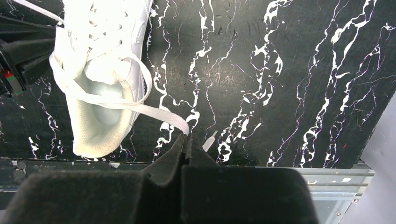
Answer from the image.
Estimate the distance that separates the metal rail at (327, 173) and the shoe at (100, 70). Reply in plain English.
=> It comes to 45.3 cm.
how far the surface at (73, 119) from the surface at (230, 102)
Reply in plain English.
=> approx 21.4 cm
By what amount is the surface at (255, 68) deeper than the shoe at (100, 70)? Reply in plain English.
=> Just about 12.4 cm.
Depth reading at the metal rail at (327, 173)? Reply in plain English.
=> Looks like 41.3 cm.
In this image, which is closer: the surface at (374, 197) or the surface at (230, 102)? Reply in plain English.
=> The surface at (230, 102) is closer to the camera.
Work out how much farther the surface at (362, 184) lies from the camera than the surface at (145, 144) does. Reply in plain English.
=> Close to 8.9 cm.
